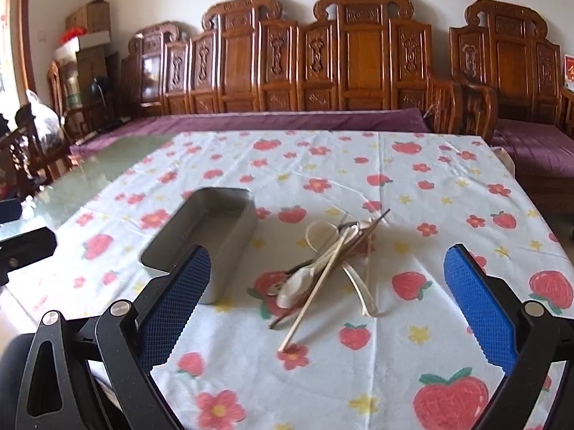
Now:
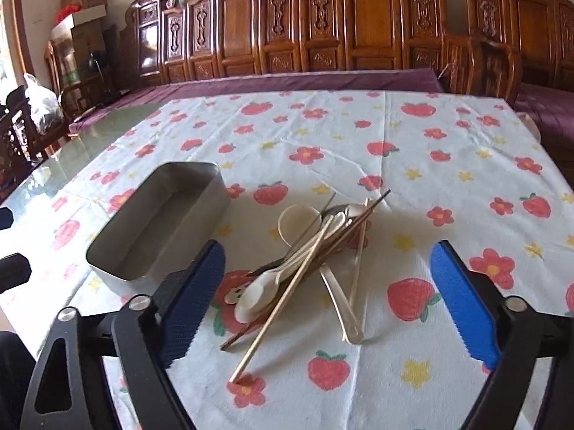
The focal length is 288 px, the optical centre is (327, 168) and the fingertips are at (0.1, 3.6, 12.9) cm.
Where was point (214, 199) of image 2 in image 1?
[251, 217]
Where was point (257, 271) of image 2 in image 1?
[292, 270]
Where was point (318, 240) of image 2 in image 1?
[339, 245]
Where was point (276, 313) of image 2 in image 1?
[313, 298]
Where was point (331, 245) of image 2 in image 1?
[348, 249]
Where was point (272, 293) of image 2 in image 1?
[308, 283]
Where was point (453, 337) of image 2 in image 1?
[442, 309]
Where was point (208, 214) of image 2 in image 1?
[246, 229]
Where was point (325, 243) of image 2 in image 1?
[344, 247]
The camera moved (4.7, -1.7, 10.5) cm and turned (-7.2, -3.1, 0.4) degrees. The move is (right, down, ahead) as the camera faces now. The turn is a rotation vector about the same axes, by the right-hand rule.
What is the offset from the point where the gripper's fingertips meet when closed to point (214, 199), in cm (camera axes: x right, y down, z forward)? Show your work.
Same point in image 1: (251, 217)
Lens distortion: small
Without the rotation = (251, 217) rotated by (7.2, 3.1, -0.4) degrees = (269, 180)
Disparity in x = 269 - 214 = 55 px
Pixels from centre = 269 - 327 = -58 px
Depth = (focal length × move right - pixels from centre × move ahead) / disparity = (288 × 4.7 - (-58) × 10.5) / 55 = (1353.6 - (-609)) / 55 = 1962.6 / 55 = 35.7 cm
Right of the camera ≈ -14.9 cm
Down from the camera ≈ 4.1 cm
From the fingertips = (right, down, depth) - fingertips = (-14.9, 4.1, 35.7) - (0.1, 3.6, 12.9) = (-15.0, 0.5, 22.8) cm
Between the fingers? no
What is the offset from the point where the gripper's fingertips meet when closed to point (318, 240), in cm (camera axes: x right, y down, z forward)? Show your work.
Same point in image 1: (339, 245)
Lens distortion: small
Without the rotation = (339, 245) rotated by (7.2, 3.1, -0.4) degrees = (355, 207)
Disparity in x = 355 - 318 = 37 px
Pixels from centre = 355 - 327 = 28 px
Depth = (focal length × move right - pixels from centre × move ahead) / disparity = (288 × 4.7 - 28 × 10.5) / 37 = (1353.6 - 294) / 37 = 1059.6 / 37 = 28.6 cm
Right of the camera ≈ -1.0 cm
Down from the camera ≈ 7.3 cm
From the fingertips = (right, down, depth) - fingertips = (-1.0, 7.3, 28.6) - (0.1, 3.6, 12.9) = (-1.1, 3.7, 15.7) cm
Between the fingers? no
